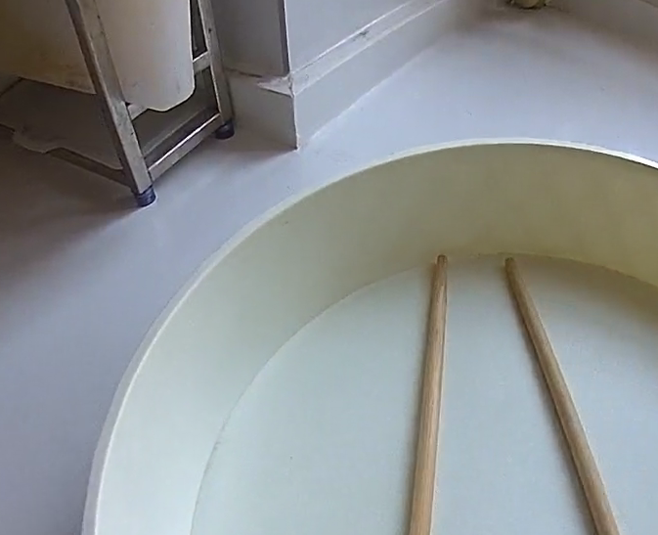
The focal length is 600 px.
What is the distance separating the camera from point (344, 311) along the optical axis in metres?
0.243

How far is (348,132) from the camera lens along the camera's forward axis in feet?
1.218

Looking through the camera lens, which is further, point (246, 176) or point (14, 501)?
point (246, 176)

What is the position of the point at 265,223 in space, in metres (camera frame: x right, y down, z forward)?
(-0.021, -0.015, 0.200)

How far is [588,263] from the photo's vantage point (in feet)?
0.832

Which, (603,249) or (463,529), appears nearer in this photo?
(463,529)

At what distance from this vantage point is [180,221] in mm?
329

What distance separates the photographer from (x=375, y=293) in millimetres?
247

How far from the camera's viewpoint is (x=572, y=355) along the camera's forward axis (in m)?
0.224

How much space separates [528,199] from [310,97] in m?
0.162

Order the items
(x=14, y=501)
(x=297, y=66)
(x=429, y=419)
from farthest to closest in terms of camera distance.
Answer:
1. (x=297, y=66)
2. (x=14, y=501)
3. (x=429, y=419)

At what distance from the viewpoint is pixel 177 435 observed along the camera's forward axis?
18.5cm

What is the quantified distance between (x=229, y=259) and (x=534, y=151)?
0.405 feet

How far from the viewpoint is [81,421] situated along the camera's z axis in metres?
0.250

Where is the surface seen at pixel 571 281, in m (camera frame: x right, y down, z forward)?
(0.105, 0.003, 0.248)

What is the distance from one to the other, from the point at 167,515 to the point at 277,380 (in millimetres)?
69

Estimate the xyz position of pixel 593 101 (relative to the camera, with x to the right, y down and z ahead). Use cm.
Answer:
(18.3, -13.0, 39.7)

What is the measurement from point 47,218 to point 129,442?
0.772 ft

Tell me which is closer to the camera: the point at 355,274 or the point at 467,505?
the point at 467,505

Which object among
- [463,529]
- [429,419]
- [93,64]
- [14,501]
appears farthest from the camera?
[93,64]

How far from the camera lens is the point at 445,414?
20.9 cm

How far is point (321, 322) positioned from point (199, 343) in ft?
0.206

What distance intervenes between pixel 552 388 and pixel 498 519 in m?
0.057
